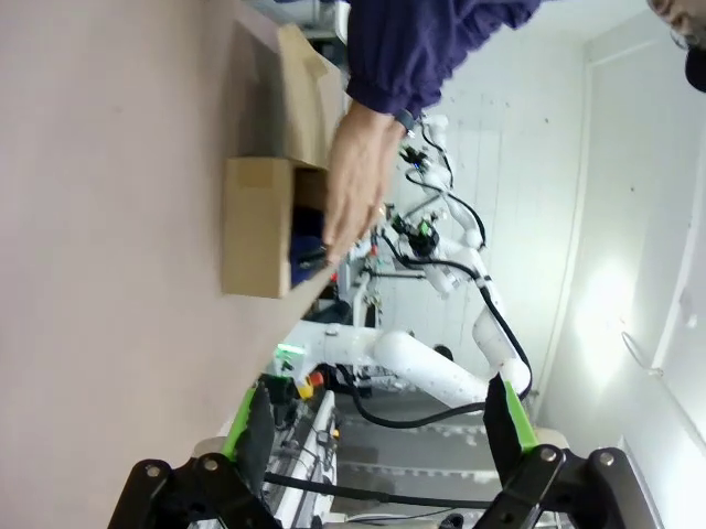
Q: what is distance of the point at <504, 438> to the camera
(Unit: centimeters) Round it. Use a full sentence.
A: Seen from the camera, the point at <504, 438> lies at a depth of 11 centimeters.
Q: Find the depth of the point at <136, 103>. (Unit: centimeters) Round it. Use a full sentence.
A: The distance between the camera and the point at <136, 103> comes out to 31 centimeters.
Q: Pick the nearer of the point at <567, 381> and the point at <586, 64>. Use a full sentence.
A: In this photo, of the point at <567, 381> and the point at <586, 64>, the one closer to the camera is the point at <586, 64>.
Q: The point at <222, 471> nearer to the lens than the point at <355, 290>?
A: Yep
Q: Estimate how far from the lens the point at <357, 289> is. (Unit: centimeters) Round it. Use a full sentence.
A: The estimated depth of the point at <357, 289> from the camera is 228 centimeters.
Q: Please estimate how far the point at <357, 289> lies from the point at <586, 64>. (Unit: centimeters) Round it. Use a full sentence.
A: The distance of the point at <357, 289> from the point at <586, 64> is about 275 centimeters.
